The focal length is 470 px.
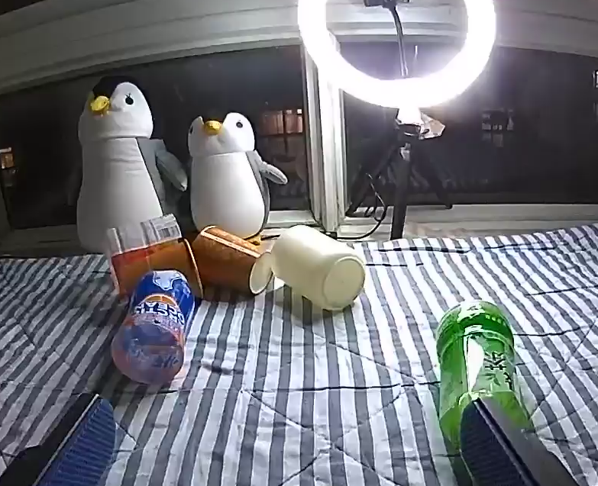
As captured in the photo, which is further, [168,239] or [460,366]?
[168,239]

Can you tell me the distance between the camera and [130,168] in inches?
26.73

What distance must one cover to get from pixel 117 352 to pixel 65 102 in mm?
606

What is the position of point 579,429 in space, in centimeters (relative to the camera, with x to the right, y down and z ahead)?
(21.8, 14.0, 29.6)

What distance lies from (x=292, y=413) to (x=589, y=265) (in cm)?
46.1

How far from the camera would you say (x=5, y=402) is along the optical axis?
360 millimetres

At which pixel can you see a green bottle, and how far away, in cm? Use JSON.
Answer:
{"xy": [483, 366], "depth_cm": 30.5}

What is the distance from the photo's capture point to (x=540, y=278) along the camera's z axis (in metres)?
0.539

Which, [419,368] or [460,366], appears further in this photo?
[419,368]

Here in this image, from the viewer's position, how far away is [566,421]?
307 millimetres

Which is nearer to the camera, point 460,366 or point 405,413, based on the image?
point 460,366

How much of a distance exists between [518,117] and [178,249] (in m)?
0.623

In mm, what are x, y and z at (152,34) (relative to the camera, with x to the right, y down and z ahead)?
(-232, -338, 681)

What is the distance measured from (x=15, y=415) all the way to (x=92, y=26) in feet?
2.028

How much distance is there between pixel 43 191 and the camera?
0.851 meters

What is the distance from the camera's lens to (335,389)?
382 millimetres

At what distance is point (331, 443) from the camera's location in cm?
32.1

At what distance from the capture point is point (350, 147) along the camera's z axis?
774mm
